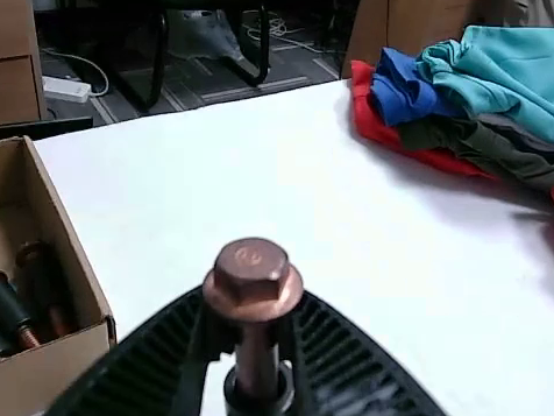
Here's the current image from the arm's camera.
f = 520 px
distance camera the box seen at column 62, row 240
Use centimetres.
It's about 28.8cm away.
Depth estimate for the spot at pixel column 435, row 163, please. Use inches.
About 18.6in.
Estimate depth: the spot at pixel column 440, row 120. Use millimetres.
It's about 457mm away.
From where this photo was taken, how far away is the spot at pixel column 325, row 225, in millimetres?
400mm, roughly.
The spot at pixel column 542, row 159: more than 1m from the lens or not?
nope
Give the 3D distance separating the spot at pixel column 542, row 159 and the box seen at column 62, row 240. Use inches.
Approximately 14.8in.
